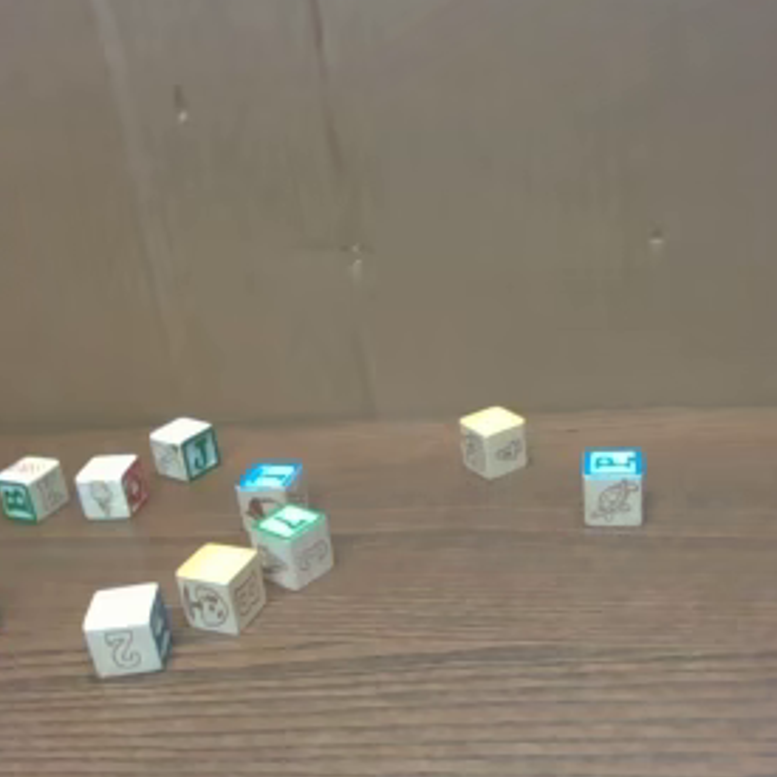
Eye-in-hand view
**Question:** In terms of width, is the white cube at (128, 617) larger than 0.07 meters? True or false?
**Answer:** false

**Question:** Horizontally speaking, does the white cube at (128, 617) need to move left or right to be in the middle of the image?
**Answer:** right

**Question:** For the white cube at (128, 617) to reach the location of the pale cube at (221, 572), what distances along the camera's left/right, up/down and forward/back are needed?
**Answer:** 0.038 meters to the right, 0.017 meters up, 0.024 meters forward

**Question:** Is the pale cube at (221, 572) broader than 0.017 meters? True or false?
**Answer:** true

